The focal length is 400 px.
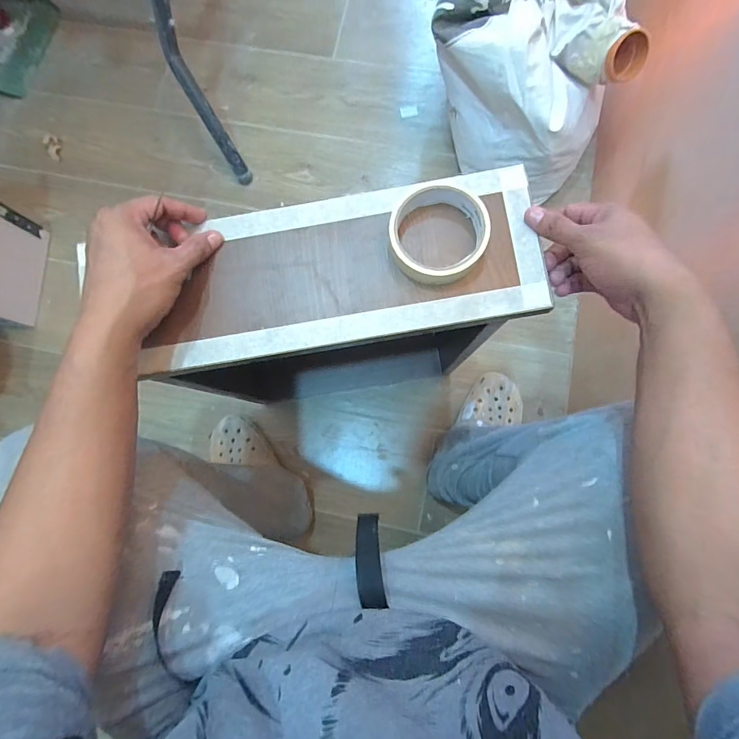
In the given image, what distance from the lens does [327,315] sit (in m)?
0.382

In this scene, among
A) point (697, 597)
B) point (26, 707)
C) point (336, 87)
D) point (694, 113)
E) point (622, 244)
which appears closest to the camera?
point (26, 707)

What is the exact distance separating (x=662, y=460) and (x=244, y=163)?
0.959 metres

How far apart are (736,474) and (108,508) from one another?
16.85 inches

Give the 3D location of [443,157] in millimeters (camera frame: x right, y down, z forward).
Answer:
(168, -478, 904)

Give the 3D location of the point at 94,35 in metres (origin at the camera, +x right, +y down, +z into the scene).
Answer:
(-0.670, -0.813, 0.974)

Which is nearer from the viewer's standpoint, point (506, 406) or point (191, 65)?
point (506, 406)

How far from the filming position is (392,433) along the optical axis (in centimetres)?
82.1

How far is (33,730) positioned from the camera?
0.214 meters

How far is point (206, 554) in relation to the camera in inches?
15.52

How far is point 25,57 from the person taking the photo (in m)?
1.002

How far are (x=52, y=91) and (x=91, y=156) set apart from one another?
0.216m

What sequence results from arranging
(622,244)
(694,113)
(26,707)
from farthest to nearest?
(694,113) > (622,244) > (26,707)

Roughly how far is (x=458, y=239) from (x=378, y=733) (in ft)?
1.257

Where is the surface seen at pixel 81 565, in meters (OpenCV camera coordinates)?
(-0.203, 0.138, 0.282)

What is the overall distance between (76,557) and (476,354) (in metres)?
0.711

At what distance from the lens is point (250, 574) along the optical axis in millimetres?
402

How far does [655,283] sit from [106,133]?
45.48 inches

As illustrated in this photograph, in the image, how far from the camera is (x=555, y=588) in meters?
0.343

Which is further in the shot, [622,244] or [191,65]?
[191,65]

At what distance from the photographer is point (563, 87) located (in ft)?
2.246

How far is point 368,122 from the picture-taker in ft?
3.011

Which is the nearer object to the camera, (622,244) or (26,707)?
(26,707)
